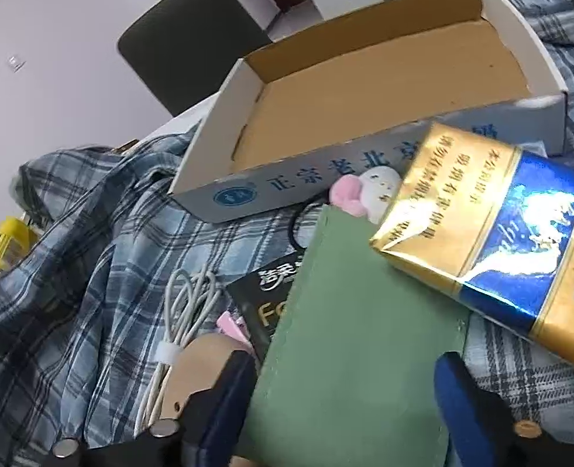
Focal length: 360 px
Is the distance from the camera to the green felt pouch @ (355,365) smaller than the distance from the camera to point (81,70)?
yes
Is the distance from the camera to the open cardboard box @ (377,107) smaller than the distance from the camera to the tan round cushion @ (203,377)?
no
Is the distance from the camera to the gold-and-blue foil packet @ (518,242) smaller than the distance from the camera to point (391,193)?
yes
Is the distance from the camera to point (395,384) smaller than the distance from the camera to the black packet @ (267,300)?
yes
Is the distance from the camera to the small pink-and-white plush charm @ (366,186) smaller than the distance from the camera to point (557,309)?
no
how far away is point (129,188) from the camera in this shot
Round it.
Point (129,188) sits about 32 cm away.
